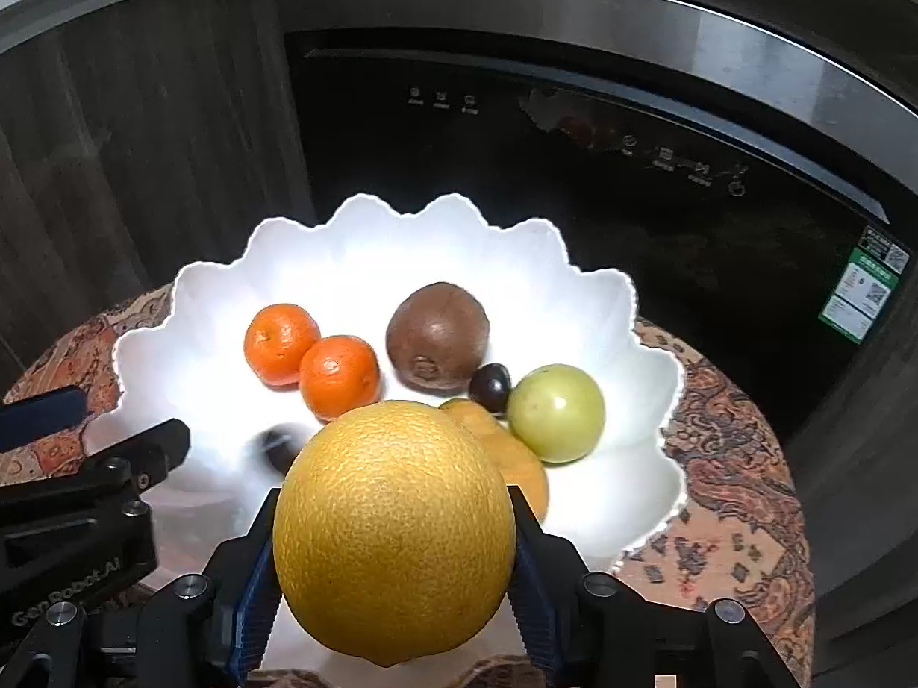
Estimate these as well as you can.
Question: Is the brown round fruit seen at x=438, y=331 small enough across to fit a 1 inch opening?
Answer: No.

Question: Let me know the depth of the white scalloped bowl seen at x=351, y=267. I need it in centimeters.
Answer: Approx. 30.0 centimeters.

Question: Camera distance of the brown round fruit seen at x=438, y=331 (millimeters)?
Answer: Approx. 233 millimeters.

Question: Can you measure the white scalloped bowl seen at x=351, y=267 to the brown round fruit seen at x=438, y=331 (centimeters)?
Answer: Approx. 9.7 centimeters.

